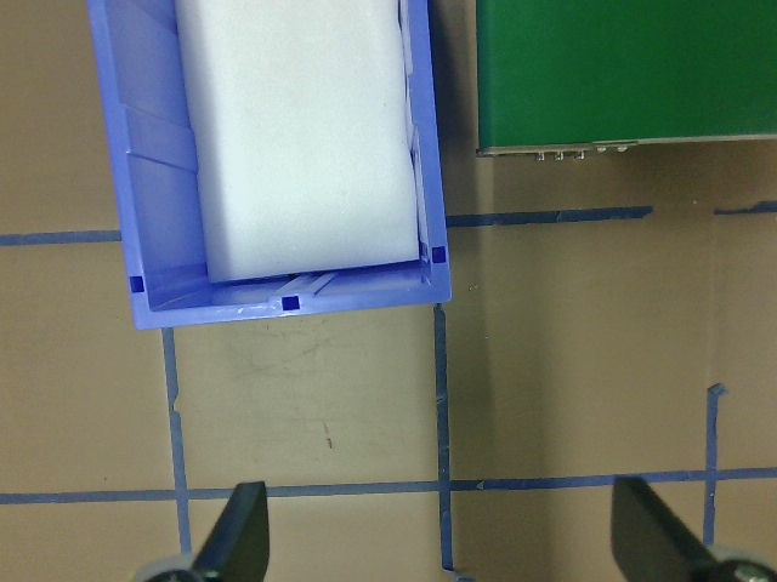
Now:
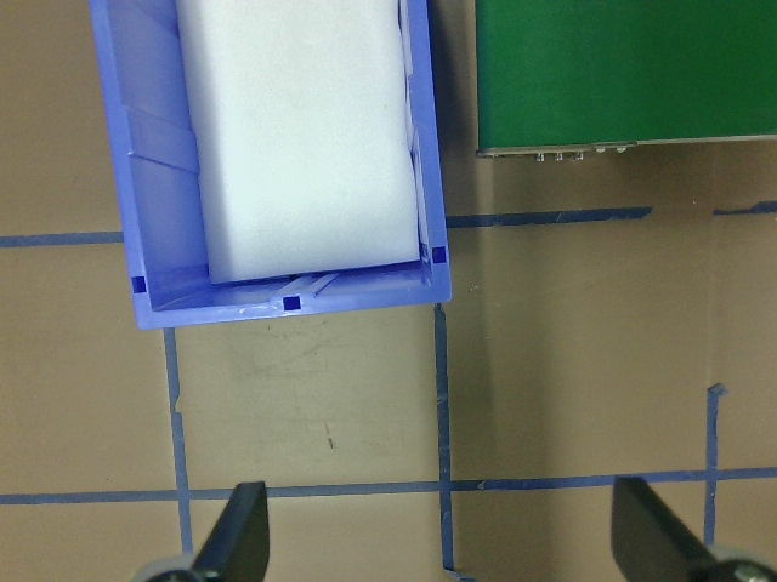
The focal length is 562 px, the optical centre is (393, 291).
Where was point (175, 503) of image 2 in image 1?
[173, 503]
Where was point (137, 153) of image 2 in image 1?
[135, 151]
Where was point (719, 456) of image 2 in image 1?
[718, 456]
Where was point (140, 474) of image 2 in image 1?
[138, 474]
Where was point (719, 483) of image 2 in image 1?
[719, 483]
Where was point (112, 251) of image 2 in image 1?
[110, 250]
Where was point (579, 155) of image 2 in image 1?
[580, 155]
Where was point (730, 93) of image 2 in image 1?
[731, 93]
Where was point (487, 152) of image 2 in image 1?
[487, 151]
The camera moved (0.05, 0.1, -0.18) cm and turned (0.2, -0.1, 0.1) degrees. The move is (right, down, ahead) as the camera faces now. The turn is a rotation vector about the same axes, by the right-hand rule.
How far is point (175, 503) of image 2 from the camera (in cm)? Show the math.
Same point in image 1: (173, 503)
Lens distortion: small
With the camera's turn undone = (173, 503) rotated by (-0.2, 0.1, -0.1) degrees = (174, 505)
Disparity in y = 505 - 503 = 2 px, too small to triangulate
Depth by eye ≈ 52.1 cm
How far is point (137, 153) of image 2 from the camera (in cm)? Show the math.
Same point in image 1: (135, 151)
Lens distortion: small
With the camera's turn undone = (135, 151) rotated by (-0.2, 0.1, -0.1) degrees = (136, 154)
Disparity in x = 136 - 137 = -1 px, too small to triangulate
Depth by eye ≈ 36.0 cm
